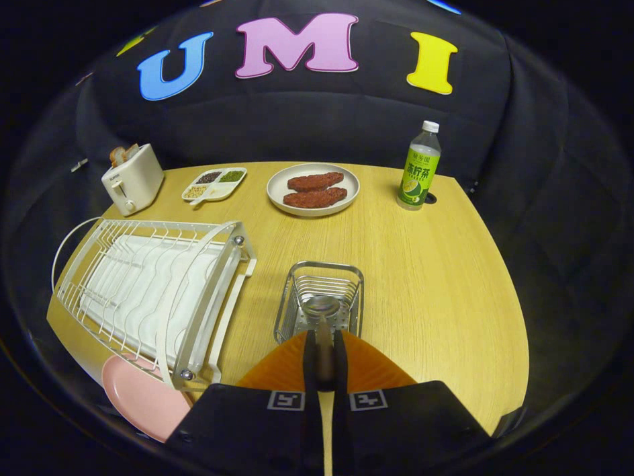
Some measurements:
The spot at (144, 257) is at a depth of 0.326 m.
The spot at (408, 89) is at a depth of 0.431 m.
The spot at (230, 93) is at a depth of 0.457 m.
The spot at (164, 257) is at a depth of 0.324 m.
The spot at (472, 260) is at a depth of 0.314 m.
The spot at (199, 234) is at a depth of 0.360 m.
